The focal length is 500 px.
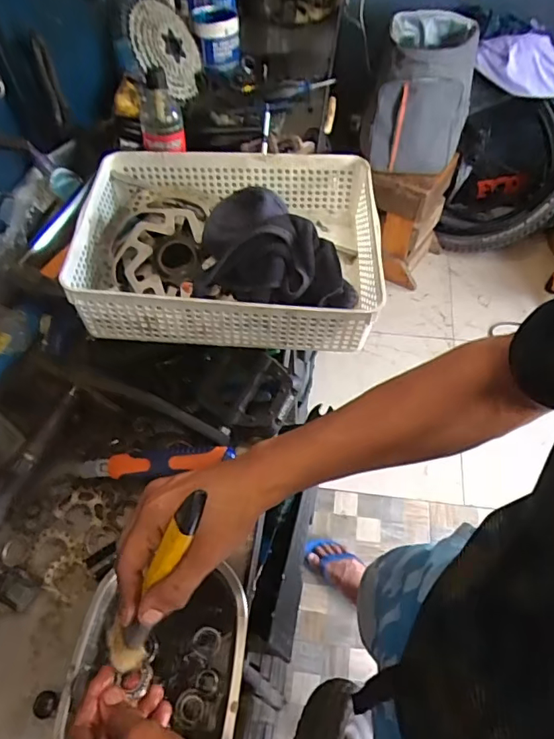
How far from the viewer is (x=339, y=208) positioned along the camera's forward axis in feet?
2.195

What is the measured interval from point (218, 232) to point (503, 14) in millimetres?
1537

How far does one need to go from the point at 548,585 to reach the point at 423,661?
0.151m

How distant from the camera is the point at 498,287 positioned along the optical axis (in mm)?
1834

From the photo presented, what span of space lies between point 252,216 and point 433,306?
53.37 inches

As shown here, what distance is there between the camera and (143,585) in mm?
371

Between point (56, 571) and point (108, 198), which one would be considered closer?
point (56, 571)

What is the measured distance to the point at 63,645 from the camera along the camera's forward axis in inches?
18.81

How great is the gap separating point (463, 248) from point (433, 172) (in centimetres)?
36.6

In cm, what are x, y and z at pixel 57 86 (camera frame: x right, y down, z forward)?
(-33.6, -43.2, 77.4)

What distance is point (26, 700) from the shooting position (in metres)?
0.454

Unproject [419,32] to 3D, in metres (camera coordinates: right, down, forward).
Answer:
(0.434, -1.024, 1.565)

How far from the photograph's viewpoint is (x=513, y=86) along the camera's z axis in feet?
5.076

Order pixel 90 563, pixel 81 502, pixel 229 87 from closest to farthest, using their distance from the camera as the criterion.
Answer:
1. pixel 90 563
2. pixel 81 502
3. pixel 229 87

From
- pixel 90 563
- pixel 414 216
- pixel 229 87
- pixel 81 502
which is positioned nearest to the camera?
pixel 90 563

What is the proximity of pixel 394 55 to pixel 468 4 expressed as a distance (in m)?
0.329

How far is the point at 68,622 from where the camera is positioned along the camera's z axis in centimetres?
48.7

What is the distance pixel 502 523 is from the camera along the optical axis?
0.426 m

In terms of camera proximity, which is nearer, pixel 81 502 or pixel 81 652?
pixel 81 652

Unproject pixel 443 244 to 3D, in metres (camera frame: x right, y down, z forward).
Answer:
(0.629, -0.472, 1.922)

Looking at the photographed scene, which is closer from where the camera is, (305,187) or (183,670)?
(183,670)

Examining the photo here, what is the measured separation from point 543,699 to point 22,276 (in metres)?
0.666

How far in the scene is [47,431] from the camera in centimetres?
54.8
